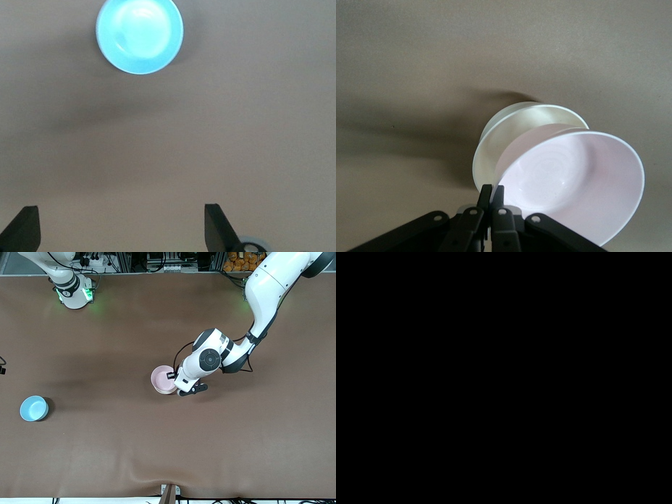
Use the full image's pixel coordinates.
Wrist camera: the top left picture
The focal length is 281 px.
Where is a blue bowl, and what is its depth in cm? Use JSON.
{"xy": [139, 29], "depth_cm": 42.9}
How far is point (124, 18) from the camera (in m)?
0.423
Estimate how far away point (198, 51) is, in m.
0.441
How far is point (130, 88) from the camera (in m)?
0.466
